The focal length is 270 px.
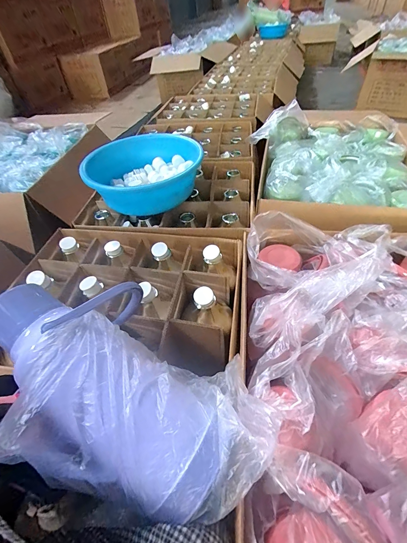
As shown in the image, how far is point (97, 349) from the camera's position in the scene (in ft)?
1.223

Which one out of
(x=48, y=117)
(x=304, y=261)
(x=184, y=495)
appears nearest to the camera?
(x=184, y=495)

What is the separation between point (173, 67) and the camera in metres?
2.307

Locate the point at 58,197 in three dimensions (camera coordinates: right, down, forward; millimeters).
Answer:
(-599, -306, 1104)

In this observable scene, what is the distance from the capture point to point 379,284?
536mm

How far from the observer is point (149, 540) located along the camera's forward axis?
0.313m

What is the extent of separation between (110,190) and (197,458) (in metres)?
0.683

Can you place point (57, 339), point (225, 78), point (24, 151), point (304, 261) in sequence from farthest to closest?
point (225, 78) → point (24, 151) → point (304, 261) → point (57, 339)

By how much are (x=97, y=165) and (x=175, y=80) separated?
1.999m

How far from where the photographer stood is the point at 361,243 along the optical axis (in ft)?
1.921

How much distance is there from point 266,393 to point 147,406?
6.78 inches

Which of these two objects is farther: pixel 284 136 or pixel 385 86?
pixel 385 86

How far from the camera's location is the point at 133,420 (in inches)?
13.21

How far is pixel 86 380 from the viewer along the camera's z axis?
348 mm

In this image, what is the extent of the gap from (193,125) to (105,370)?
4.750 ft

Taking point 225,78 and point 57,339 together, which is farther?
point 225,78

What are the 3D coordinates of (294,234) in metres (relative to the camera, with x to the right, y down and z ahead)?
(0.223, -0.090, 0.656)

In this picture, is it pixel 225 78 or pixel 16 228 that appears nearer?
pixel 16 228

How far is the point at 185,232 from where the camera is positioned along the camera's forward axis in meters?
0.803

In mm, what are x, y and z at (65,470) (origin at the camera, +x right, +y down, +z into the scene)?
(-170, 246, 330)

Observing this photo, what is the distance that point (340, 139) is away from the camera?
1.006 meters

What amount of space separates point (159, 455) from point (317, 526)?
203mm

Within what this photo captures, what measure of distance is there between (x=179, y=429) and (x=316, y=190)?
695 mm
